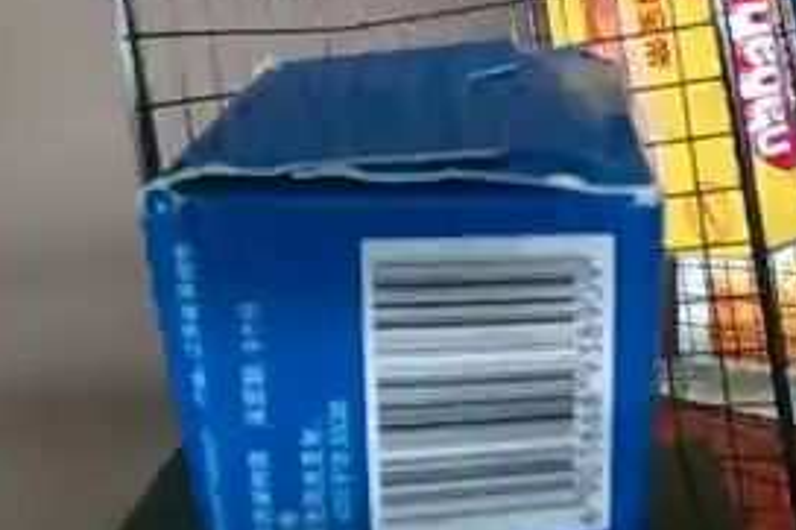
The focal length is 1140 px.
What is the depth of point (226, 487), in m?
0.107
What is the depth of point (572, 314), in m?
0.103
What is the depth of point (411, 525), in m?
0.109
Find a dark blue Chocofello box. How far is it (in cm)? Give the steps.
Pixel: (402, 244)
Edge pixels: (179, 411), (648, 411)
Apparent span = 648 - 179 = 469 px
Real span ≈ 4.4 cm
Depth = focal length * real span / apparent span = 1140 * 4.4 / 469 = 10.7 cm
